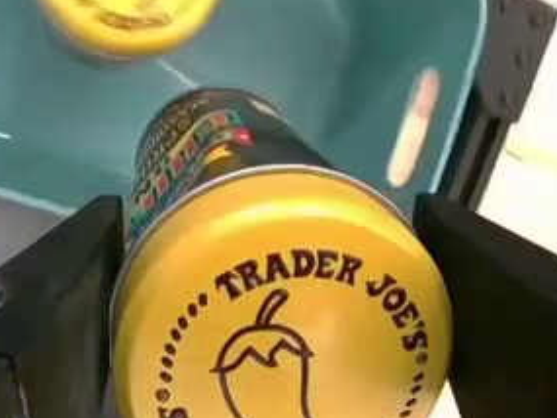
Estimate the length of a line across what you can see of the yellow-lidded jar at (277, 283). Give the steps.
True size ≈ 4.2 cm
Opposite edges: (118, 283), (442, 283)
Size in the image = 442 − 118 = 324 px
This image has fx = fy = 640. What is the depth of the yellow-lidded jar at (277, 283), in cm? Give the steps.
Distance = focal length × true size / size in the image = 640 × 4.2 / 324 = 8.3 cm
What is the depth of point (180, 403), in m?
0.081
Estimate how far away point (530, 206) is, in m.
0.329
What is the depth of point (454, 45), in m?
0.235
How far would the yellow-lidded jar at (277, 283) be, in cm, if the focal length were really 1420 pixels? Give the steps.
Distance = focal length × true size / size in the image = 1420 × 4.2 / 324 = 18.4 cm
